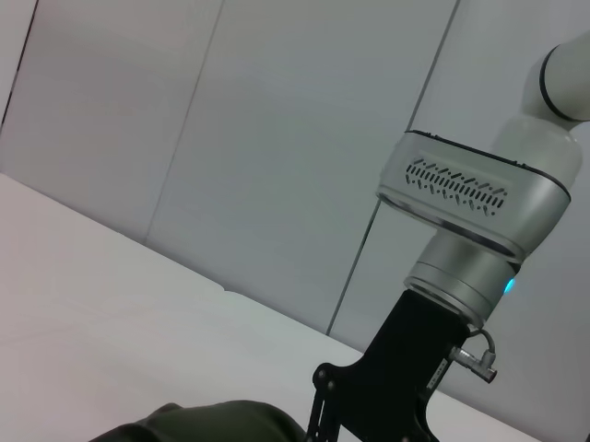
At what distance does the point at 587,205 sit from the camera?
78.8cm

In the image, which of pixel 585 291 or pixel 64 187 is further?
pixel 64 187

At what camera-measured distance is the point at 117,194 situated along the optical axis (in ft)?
3.48

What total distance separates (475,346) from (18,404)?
63.4cm

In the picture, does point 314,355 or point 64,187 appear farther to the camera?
point 64,187

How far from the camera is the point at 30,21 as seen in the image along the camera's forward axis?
1.09 metres

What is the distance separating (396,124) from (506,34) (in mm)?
195

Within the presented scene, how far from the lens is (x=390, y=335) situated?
0.36 meters

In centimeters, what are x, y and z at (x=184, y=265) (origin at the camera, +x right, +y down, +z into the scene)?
(-18.8, 7.4, 101.5)

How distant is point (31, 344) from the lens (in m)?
0.55

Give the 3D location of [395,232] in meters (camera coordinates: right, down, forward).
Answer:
(0.168, 0.012, 0.882)

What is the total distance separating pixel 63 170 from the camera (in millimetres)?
1098

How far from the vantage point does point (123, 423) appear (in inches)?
18.82

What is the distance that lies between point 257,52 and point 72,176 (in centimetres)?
44.0

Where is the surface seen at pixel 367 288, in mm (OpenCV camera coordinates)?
(126, 103, 901)

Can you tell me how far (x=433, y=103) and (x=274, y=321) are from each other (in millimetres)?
416

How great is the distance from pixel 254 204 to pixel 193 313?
247 millimetres

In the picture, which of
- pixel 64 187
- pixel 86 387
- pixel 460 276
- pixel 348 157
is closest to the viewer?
pixel 460 276

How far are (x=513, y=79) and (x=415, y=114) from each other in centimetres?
14.3

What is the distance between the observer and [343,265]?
913 mm

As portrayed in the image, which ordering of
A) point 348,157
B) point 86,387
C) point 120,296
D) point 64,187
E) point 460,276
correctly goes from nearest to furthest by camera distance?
point 460,276
point 86,387
point 120,296
point 348,157
point 64,187

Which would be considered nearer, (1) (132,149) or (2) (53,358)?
(2) (53,358)

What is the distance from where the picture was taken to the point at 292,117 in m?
0.93
